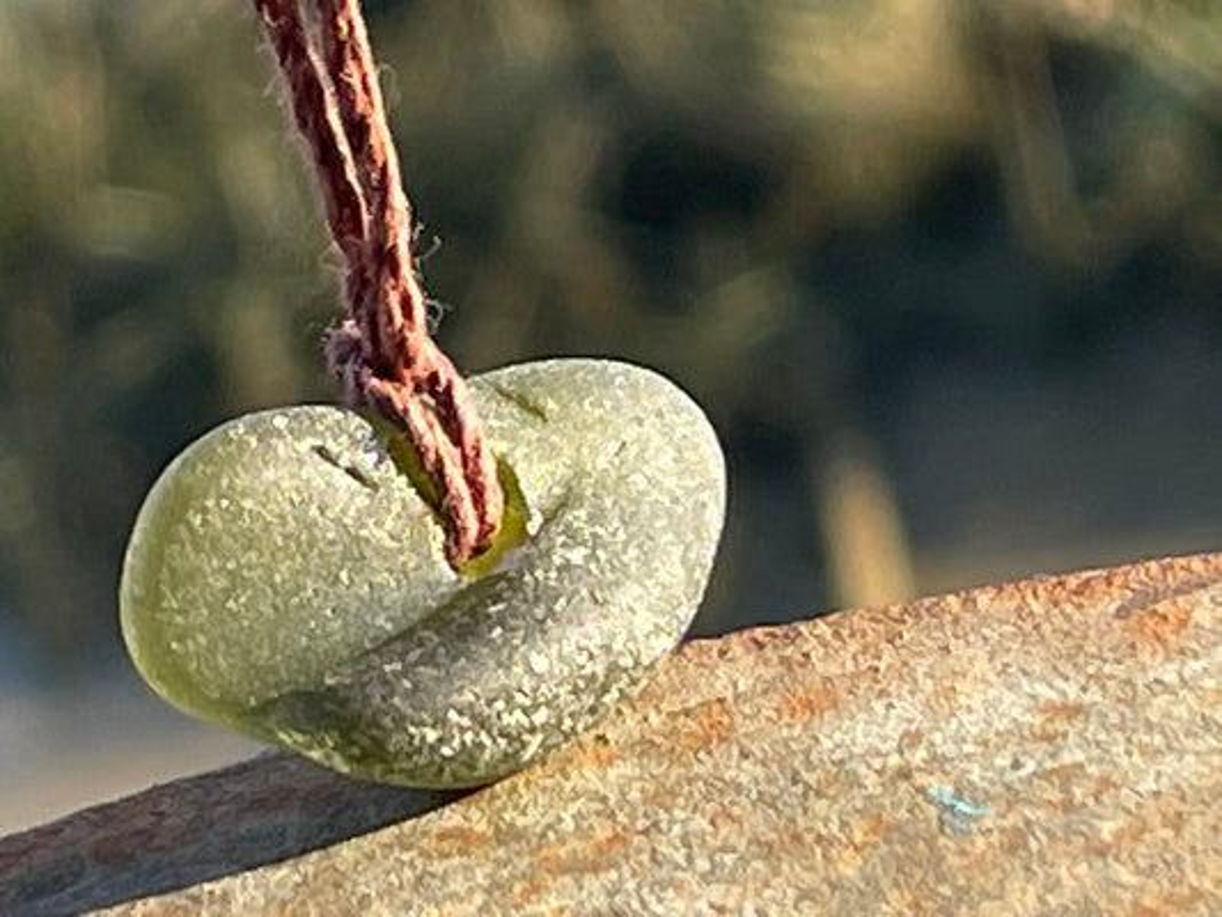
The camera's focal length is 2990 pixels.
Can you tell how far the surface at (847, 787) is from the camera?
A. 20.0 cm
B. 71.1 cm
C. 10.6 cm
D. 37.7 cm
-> C
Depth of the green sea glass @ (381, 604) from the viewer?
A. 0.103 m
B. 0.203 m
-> A
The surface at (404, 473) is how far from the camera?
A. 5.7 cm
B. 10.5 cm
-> B
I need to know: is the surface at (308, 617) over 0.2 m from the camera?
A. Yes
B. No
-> B
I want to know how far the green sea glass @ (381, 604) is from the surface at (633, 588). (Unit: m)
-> 0.009 m
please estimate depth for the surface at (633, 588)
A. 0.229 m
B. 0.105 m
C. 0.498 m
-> B
